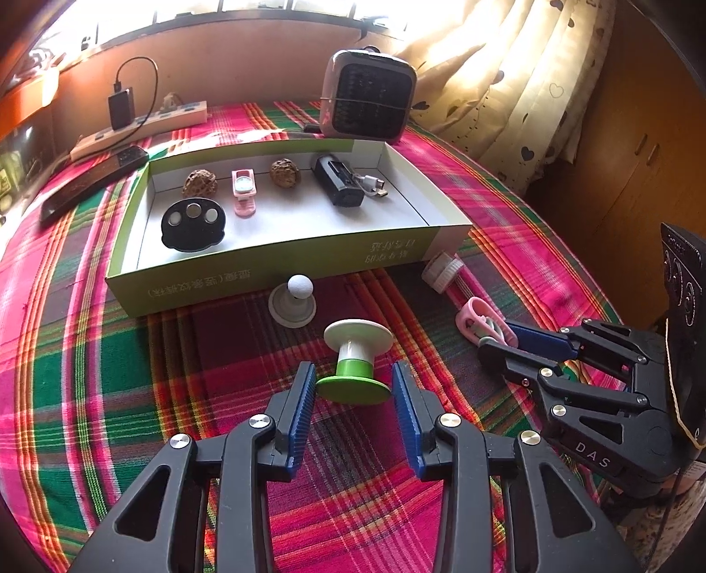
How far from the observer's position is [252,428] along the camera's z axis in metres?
0.073

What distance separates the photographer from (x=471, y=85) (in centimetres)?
47.2

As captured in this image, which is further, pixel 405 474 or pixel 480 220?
pixel 480 220

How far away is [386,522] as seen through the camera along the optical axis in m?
0.093

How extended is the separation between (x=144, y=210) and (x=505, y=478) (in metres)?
0.263

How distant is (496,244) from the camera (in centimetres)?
24.7

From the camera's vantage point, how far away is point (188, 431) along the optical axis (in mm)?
100

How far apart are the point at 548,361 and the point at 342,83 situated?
0.339 meters

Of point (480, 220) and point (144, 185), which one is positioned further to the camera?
point (480, 220)

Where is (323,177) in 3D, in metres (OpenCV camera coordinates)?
(-0.026, -0.108, 0.224)

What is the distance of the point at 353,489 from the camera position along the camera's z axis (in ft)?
0.334

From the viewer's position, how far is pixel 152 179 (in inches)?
6.99

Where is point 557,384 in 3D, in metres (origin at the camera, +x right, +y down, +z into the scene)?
(0.101, 0.042, 0.101)

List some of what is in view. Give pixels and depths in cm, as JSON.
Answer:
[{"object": "green-white spool", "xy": [355, 366], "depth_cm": 11.3}]

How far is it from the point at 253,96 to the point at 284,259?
51.4 centimetres

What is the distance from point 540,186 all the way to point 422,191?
0.885 metres

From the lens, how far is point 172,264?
0.108 metres
